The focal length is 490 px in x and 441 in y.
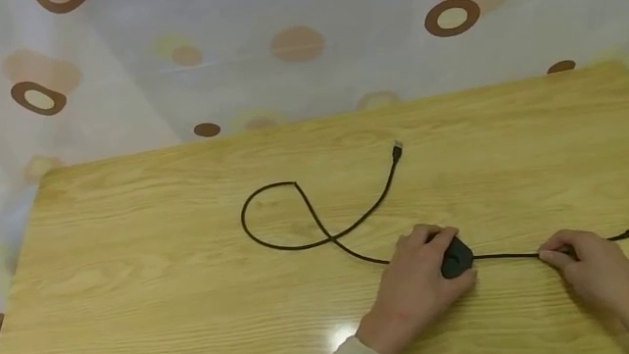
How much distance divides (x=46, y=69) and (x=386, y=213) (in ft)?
1.650

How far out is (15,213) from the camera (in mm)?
770

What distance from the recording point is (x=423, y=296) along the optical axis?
533mm

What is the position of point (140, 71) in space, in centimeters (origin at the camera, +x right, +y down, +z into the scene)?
(-23.9, -16.1, 64.4)

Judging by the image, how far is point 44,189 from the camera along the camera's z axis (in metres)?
0.815

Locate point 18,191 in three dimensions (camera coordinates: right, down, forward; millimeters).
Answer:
(-474, 23, 777)

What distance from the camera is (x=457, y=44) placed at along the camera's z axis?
0.691 m

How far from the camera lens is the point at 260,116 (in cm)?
78.5

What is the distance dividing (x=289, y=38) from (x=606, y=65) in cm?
50.8

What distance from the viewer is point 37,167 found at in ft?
2.641

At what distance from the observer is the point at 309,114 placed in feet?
2.593

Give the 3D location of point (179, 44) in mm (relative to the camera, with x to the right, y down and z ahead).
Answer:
(-178, -192, 610)

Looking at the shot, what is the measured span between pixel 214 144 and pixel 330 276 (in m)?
0.314

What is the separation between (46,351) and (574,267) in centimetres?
65.8

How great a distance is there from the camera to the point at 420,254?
0.561 metres

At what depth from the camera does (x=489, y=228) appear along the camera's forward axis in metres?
0.652
